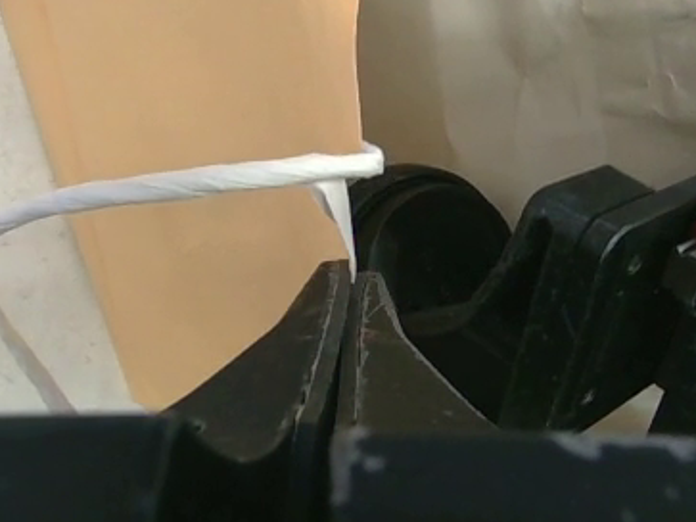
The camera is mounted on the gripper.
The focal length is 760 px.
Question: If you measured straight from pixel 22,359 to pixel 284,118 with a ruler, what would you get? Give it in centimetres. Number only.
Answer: 22.1

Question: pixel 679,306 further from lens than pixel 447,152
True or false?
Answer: False.

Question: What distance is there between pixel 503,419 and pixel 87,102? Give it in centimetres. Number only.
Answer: 20.1

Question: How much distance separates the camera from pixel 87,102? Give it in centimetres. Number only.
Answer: 27.5

